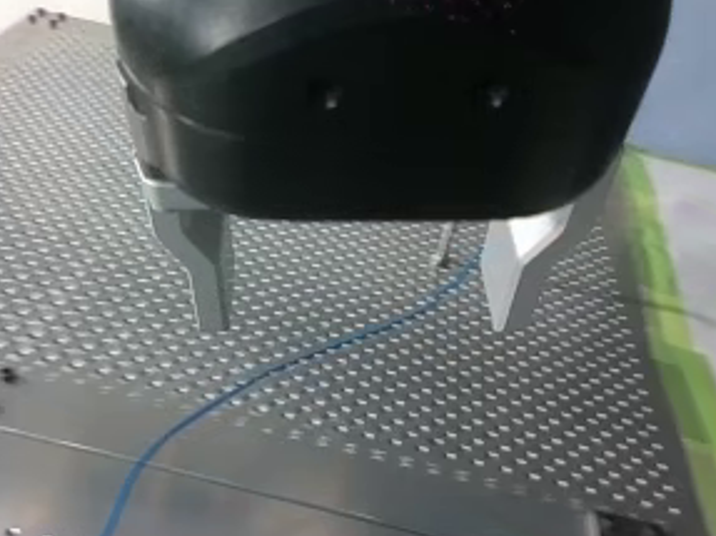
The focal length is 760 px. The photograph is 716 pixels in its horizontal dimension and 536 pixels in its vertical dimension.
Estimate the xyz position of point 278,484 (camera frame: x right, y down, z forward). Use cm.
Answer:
(-5.3, 14.3, 49.4)

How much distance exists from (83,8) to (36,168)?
63.5 cm

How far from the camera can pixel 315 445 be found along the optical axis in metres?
0.53

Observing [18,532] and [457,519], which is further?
[457,519]

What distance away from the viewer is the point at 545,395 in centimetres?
62.0

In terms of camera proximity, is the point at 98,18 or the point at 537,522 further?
the point at 98,18

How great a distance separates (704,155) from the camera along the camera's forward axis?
1.25m

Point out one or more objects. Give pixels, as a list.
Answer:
- thin blue cable (218,402)

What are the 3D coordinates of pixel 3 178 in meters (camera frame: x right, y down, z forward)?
(-0.341, -0.087, 0.714)

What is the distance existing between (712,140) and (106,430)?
1.09 metres

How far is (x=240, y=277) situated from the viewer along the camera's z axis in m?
0.66

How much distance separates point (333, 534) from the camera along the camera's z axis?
47.4cm

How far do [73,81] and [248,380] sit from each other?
1.734 feet

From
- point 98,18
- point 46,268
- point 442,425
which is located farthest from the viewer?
point 98,18

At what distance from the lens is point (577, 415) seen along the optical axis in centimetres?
60.9

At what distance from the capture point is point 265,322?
2.040 ft

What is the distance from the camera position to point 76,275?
621 mm

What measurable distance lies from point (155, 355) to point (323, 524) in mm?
186
